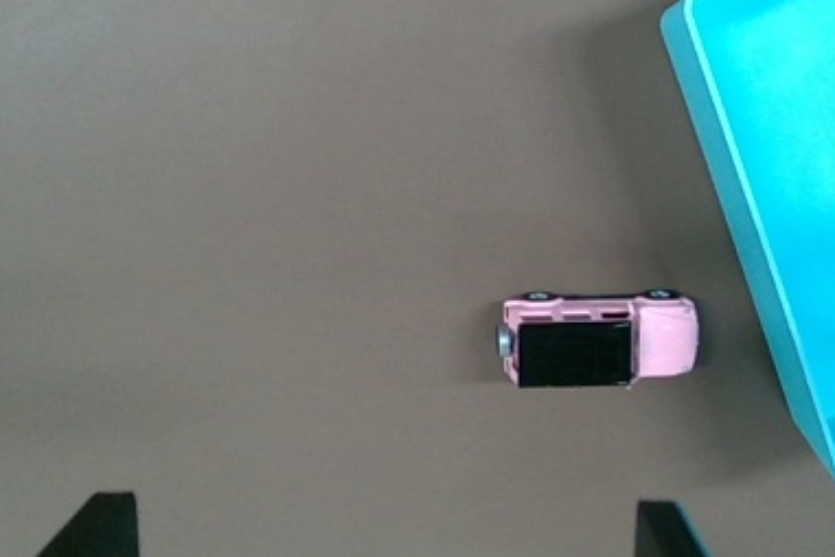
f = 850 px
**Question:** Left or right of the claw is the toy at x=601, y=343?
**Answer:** The answer is right.

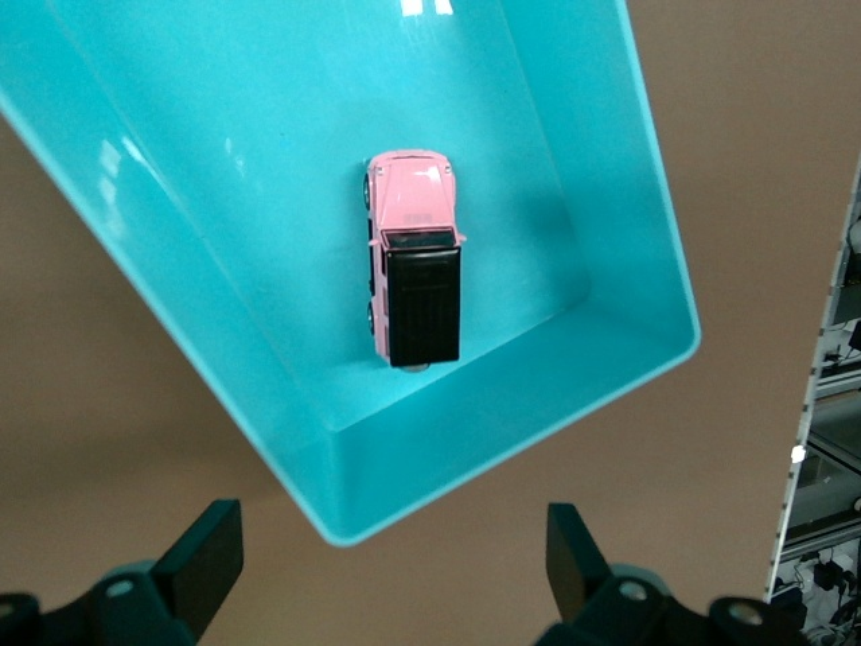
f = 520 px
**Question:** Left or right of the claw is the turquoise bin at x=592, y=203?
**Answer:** The answer is right.

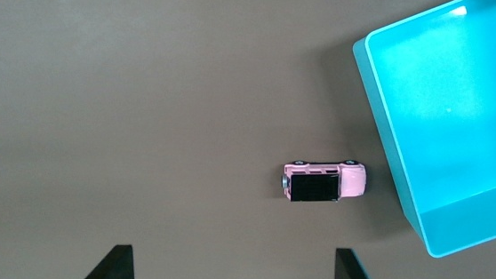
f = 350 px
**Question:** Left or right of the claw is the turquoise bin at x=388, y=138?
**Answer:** The answer is right.

